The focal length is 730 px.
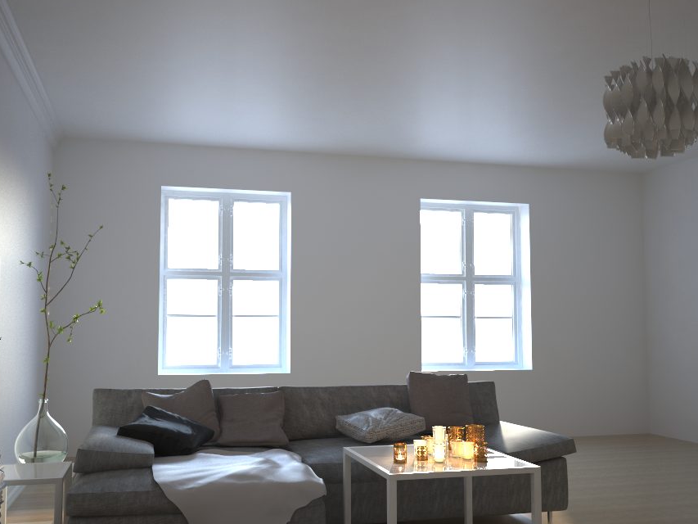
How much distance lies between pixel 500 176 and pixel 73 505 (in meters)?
5.66

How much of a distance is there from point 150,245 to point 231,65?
237 centimetres

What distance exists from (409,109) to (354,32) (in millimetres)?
1511

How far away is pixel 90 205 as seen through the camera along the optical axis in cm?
642

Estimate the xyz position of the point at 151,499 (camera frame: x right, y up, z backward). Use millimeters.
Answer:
(-816, -983, -2966)

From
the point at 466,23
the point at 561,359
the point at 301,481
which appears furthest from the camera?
the point at 561,359

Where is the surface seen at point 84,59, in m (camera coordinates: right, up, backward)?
(-1.67, 1.28, -4.58)

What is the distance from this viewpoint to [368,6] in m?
3.88

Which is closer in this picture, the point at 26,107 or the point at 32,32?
the point at 32,32

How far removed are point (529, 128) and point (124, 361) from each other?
4.04 metres

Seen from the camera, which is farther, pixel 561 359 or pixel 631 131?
pixel 561 359

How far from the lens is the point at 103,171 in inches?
255

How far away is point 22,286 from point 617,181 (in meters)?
6.01

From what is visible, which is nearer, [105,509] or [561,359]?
[105,509]

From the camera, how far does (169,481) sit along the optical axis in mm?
3061

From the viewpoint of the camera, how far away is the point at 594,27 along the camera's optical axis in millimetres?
4153

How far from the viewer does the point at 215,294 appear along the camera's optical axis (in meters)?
6.89

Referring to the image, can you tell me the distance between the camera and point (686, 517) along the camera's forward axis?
13.8ft

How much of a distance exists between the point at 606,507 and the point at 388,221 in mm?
3521

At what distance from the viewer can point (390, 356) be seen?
703 centimetres

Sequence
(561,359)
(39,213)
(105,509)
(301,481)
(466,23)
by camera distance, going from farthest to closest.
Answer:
(561,359) → (39,213) → (466,23) → (301,481) → (105,509)

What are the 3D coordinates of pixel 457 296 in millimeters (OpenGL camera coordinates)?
(1121, -362, -7546)

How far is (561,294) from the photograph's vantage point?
24.9ft
